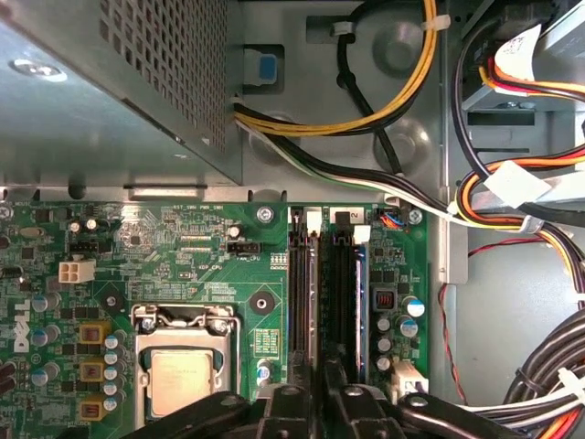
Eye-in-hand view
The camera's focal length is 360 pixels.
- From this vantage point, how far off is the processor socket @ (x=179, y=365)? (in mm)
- 172 millimetres.
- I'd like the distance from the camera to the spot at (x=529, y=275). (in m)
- 0.188 metres.
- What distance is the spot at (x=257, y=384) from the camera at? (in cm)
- 17.5 centimetres.
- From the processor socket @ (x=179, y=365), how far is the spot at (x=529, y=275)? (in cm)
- 18.3 centimetres.
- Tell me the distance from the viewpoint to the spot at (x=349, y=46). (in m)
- 0.188 metres.
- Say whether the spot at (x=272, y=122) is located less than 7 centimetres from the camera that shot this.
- No.
